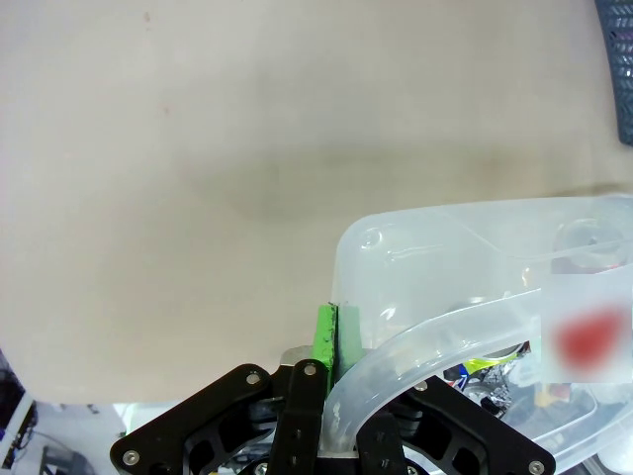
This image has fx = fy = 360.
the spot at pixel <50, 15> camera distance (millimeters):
221
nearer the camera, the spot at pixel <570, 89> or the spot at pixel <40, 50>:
spot at pixel <40, 50>
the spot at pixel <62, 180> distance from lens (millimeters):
287
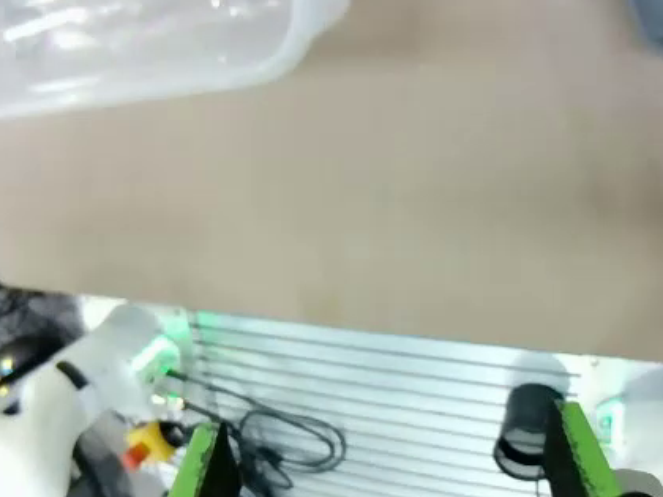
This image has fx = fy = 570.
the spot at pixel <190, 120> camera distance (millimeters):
576
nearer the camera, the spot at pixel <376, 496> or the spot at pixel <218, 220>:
spot at pixel <218, 220>
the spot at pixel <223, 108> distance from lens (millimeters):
555
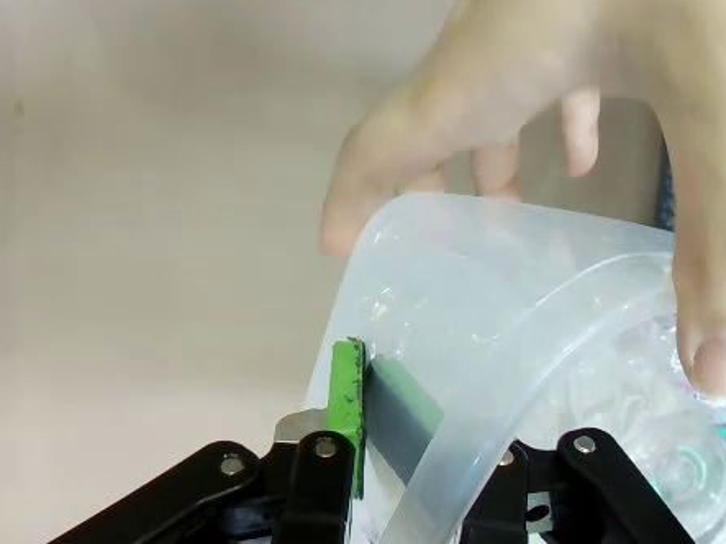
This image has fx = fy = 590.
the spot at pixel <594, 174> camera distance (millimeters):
478
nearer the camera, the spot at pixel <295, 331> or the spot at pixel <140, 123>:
spot at pixel <140, 123>
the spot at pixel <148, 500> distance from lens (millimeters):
92
